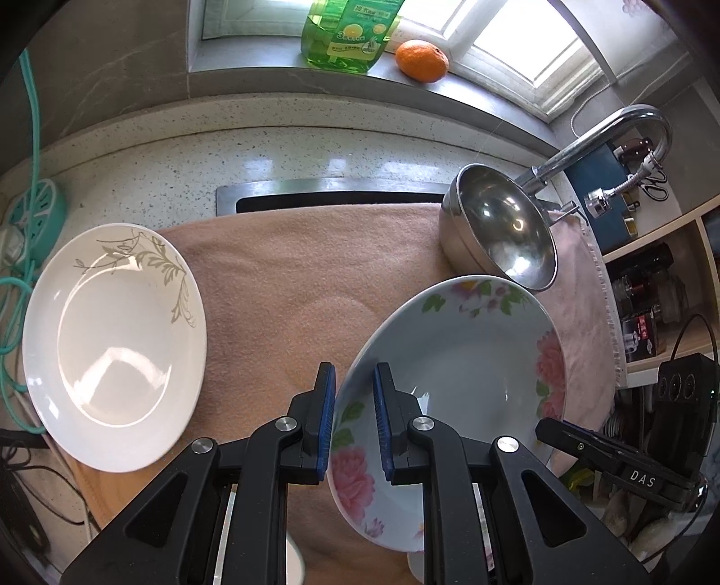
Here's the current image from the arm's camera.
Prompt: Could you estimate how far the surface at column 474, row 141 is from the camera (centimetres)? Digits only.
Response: 40.0

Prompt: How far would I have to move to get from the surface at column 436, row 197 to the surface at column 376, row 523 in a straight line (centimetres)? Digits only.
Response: 36.1

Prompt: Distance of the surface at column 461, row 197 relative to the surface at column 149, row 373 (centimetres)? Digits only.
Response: 30.4

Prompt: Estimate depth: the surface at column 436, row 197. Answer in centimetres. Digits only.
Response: 34.5

